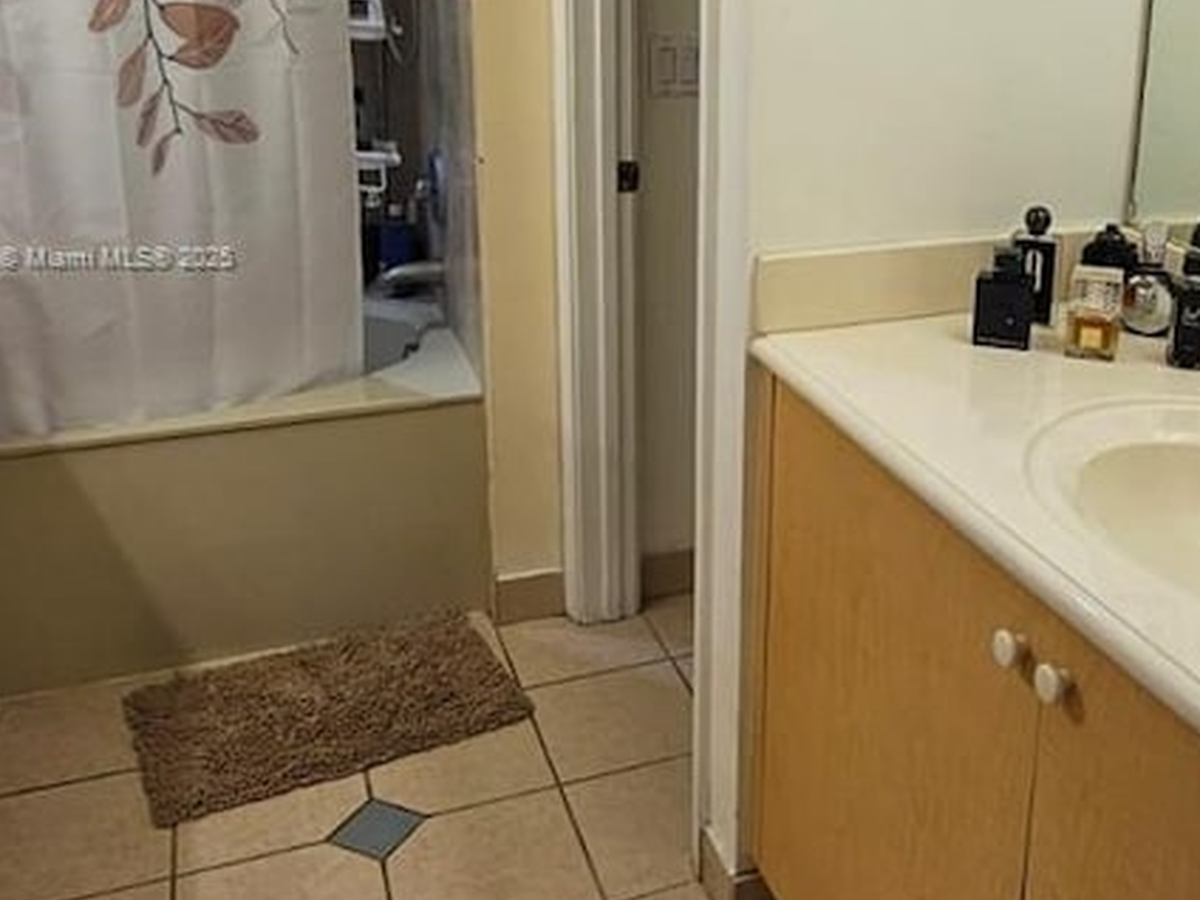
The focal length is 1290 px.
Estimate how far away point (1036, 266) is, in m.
1.624
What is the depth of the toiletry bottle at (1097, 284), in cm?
156.7
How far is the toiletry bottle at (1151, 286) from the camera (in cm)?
161.3
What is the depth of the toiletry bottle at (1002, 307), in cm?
156.6
